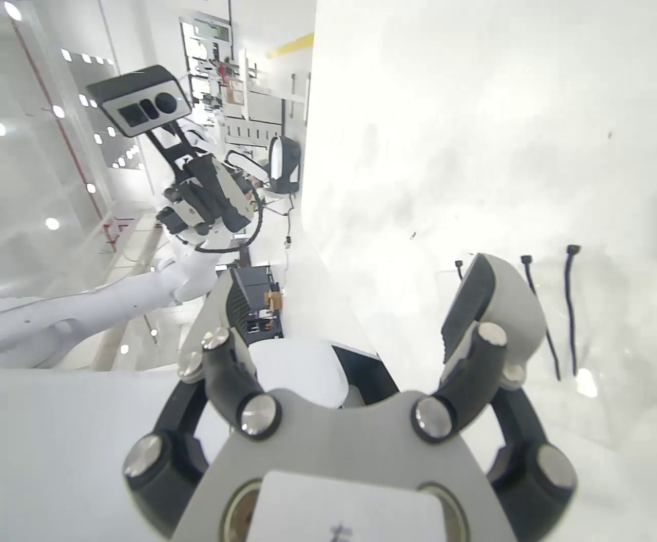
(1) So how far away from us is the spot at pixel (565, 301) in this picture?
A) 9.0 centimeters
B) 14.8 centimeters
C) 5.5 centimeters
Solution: B
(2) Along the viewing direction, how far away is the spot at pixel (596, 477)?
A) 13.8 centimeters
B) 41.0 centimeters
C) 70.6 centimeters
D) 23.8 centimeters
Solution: A
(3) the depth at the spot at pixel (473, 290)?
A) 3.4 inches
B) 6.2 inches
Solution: A
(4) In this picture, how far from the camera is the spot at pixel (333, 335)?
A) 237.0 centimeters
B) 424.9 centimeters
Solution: A
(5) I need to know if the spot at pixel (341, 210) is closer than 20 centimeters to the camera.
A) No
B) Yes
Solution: A
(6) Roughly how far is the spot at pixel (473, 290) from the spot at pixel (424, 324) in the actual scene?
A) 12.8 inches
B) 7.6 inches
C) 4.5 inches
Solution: B
